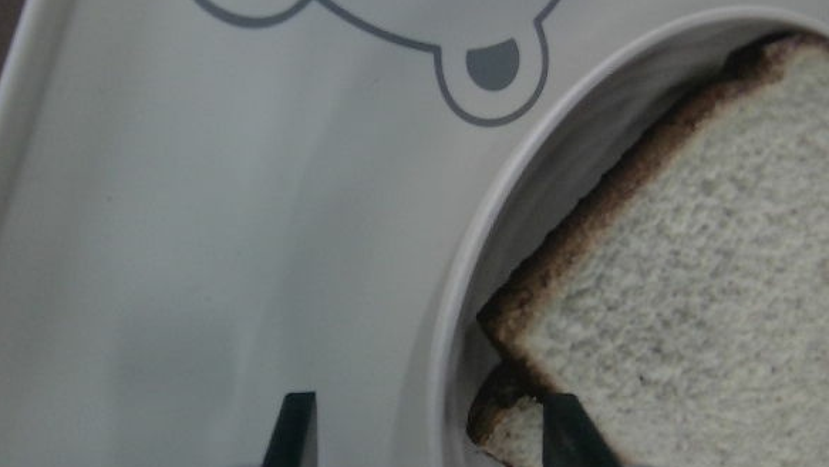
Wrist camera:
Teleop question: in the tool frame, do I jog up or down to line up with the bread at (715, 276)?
Go up.
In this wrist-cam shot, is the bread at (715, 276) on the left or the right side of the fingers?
The bread at (715, 276)? right.
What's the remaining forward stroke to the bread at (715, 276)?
0.9 cm or so.
